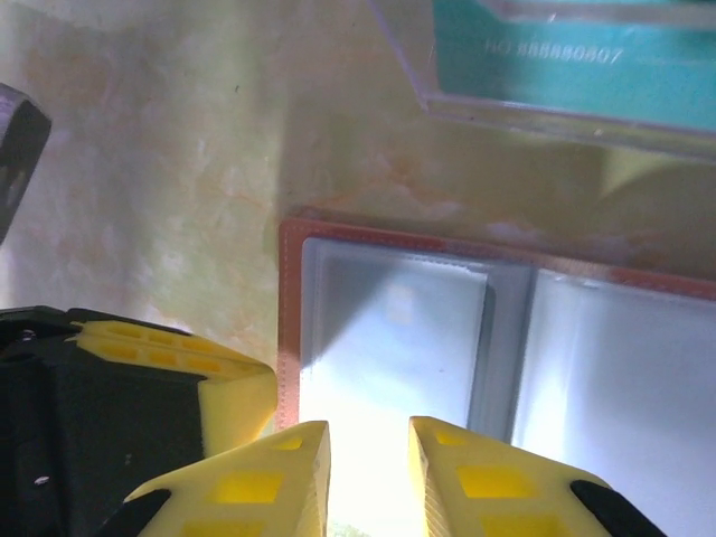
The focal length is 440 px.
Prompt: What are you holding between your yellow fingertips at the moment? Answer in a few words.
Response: Nothing

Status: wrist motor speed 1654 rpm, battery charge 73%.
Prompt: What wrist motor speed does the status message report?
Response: The wrist motor speed is reported as 1654 rpm.

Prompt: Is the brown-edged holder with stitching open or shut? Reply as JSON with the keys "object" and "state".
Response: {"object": "brown-edged holder", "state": "open"}

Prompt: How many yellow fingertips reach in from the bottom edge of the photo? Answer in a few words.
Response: Two fingertips

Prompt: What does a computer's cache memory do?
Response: Cache memory keeps frequently used data close to the processor so it can be accessed faster.

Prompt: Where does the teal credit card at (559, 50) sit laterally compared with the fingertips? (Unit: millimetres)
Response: right: 39mm

